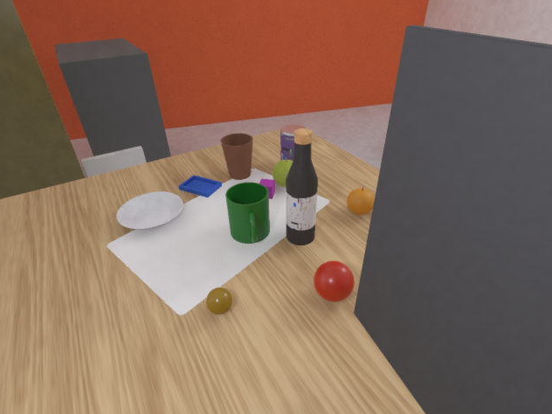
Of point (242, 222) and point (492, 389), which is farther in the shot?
point (242, 222)

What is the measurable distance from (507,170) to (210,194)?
2.277 ft

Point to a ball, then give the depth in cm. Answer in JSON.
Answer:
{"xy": [218, 300], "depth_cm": 50.5}

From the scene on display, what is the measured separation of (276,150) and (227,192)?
417mm

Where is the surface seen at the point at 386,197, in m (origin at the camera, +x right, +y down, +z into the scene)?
(0.103, -0.009, 0.303)

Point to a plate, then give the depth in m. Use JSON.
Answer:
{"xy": [149, 210], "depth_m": 0.766}

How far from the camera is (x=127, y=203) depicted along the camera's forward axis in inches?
30.00

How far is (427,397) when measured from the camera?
0.316 metres

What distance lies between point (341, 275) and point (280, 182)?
35.9 cm

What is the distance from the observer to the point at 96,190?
2.797 ft

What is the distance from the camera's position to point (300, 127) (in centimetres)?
89.2

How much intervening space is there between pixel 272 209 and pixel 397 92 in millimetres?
527

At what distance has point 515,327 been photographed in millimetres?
209

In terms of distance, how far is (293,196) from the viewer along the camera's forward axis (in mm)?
598

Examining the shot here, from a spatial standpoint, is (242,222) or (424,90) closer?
(424,90)

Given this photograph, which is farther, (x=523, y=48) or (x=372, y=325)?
(x=372, y=325)

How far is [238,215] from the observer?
629 mm

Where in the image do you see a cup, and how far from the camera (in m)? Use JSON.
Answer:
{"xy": [238, 155], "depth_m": 0.827}

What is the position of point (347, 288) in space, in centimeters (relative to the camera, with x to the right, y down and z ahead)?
(11.2, 12.8, 51.0)

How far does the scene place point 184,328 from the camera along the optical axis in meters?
0.509
